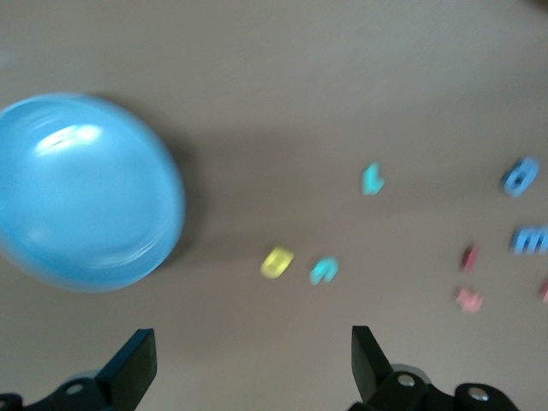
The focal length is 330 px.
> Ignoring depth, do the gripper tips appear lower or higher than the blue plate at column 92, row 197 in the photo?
The gripper tips are lower in the photo.
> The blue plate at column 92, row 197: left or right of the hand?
For alignment with the blue plate, the direction of travel is left.
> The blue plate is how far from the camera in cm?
The depth of the blue plate is 34.6 centimeters.
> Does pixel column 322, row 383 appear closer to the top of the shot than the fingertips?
No.
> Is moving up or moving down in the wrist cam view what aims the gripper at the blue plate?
Pointing the TCP at the blue plate means moving it in the image up.
